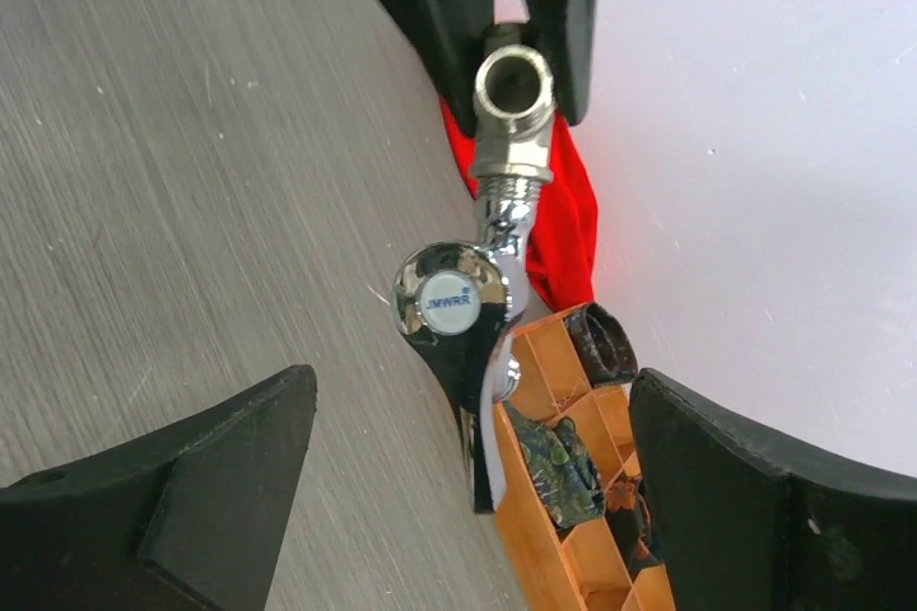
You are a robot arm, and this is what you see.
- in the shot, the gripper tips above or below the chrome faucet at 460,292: below
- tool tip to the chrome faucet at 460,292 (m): 0.030
